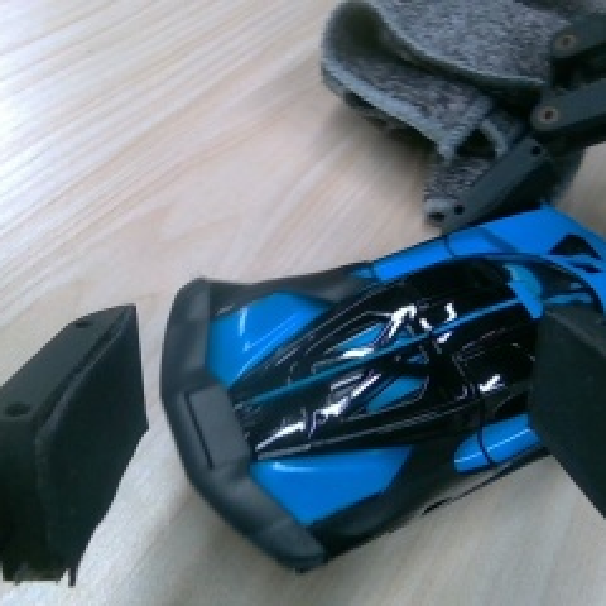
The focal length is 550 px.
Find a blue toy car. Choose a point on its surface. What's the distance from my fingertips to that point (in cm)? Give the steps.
Where the fingertips would meet: pixel (329, 339), depth ≈ 11.4 cm
Blue toy car: pixel (347, 372), depth ≈ 12.4 cm
Ahead = object depth − fingertip depth = 12.4 − 11.4 = 1.0 cm
Right of the fingertips ≈ 0.5 cm
Down from the fingertips ≈ 0.8 cm
Total distance = √(ahead² + right² + down²) = √(1.0² + 0.5² + 0.8²) = 1.4 cm
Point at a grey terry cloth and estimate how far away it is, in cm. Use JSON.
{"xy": [438, 64], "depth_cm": 19.1}
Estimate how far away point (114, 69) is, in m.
0.230
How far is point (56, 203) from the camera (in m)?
0.186
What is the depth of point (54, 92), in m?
0.217
